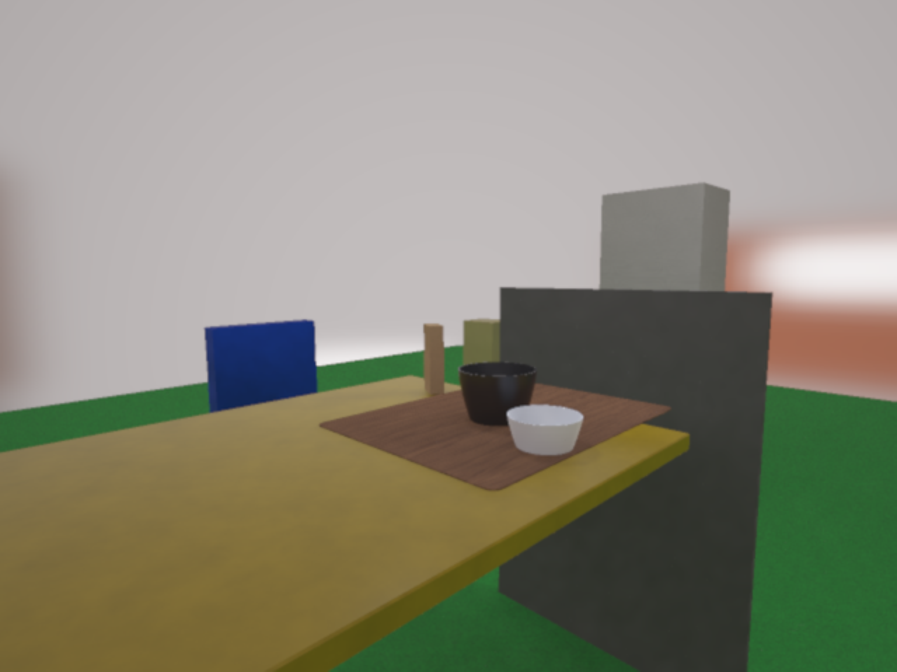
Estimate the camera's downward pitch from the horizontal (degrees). 7°
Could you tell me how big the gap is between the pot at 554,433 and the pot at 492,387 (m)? 0.037 metres
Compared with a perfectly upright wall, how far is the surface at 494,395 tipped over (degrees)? 11°
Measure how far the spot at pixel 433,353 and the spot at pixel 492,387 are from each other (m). 0.267 metres
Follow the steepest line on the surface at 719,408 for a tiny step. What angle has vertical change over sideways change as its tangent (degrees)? 90°
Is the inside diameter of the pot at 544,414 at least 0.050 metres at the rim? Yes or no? yes
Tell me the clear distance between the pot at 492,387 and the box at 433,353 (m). 0.142 metres
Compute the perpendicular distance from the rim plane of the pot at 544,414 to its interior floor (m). 0.044 metres
